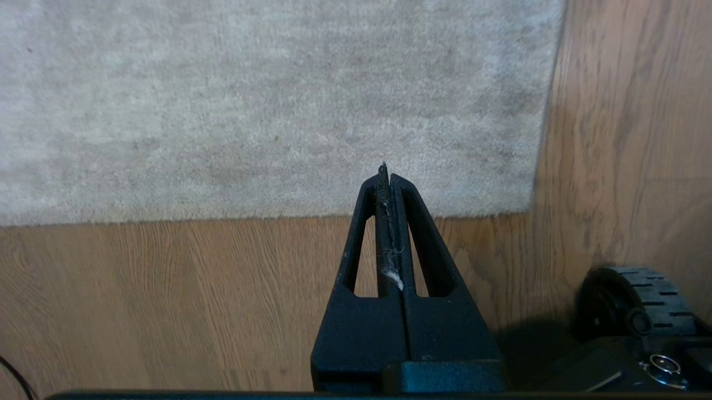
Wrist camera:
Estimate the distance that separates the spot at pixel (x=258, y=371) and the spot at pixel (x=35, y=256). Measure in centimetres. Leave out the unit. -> 40.8
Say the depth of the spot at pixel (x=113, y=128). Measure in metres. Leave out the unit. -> 0.477
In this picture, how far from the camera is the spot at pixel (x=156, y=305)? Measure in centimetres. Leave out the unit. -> 59.0
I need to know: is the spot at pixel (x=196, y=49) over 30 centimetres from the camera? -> Yes.
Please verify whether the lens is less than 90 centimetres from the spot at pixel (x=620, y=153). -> Yes.
